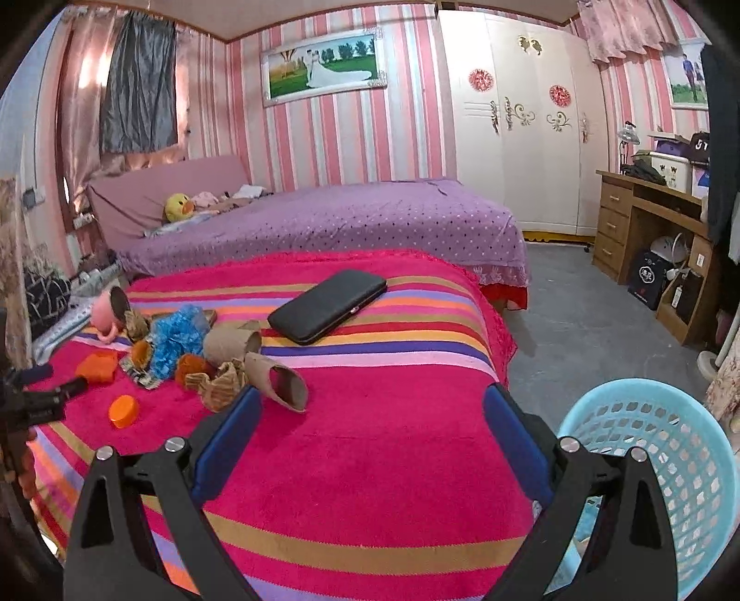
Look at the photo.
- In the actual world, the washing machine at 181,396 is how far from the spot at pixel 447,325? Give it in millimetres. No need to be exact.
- I can't spot any washing machine.
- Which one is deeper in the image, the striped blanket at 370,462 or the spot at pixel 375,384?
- The farther one is the spot at pixel 375,384.
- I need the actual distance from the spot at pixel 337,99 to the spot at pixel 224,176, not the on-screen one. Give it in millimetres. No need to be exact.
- roughly 1407 mm
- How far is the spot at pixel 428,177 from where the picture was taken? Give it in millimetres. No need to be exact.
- It's roughly 2679 mm from the lens.
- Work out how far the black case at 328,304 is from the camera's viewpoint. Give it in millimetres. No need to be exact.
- The black case at 328,304 sits about 346 mm away.
